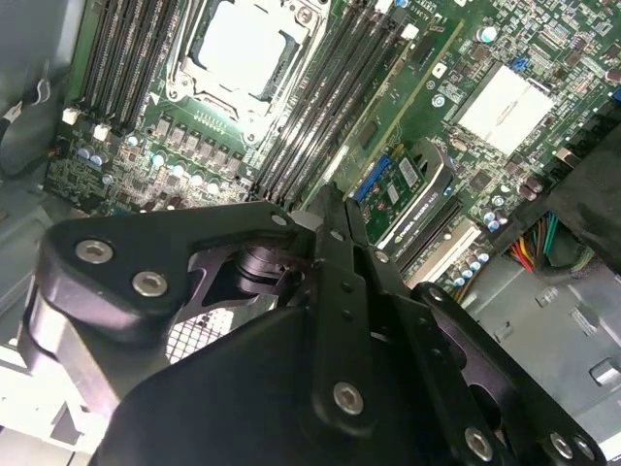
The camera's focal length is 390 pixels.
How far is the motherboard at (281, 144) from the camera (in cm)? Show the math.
True span ≈ 35.5 cm
Opposite edges: (55, 144), (578, 144)
Span in pixels = 578 - 55 = 523 px
Depth = focal length * true span / span in pixels = 390 * 35.5 / 523 = 26.5 cm
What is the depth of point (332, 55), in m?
0.231
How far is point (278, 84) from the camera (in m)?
0.239
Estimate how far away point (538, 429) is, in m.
0.084
